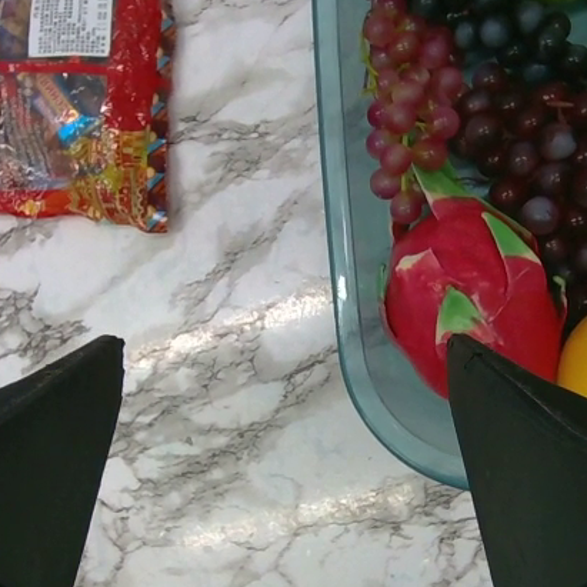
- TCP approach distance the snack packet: 29.7 cm
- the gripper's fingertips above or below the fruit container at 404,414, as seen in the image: above
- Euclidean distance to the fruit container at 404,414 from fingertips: 17.0 cm
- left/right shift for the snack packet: 18.2 cm left
